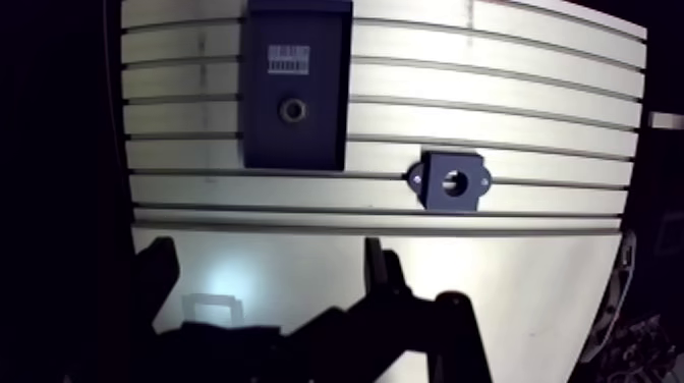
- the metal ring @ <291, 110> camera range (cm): 47.4
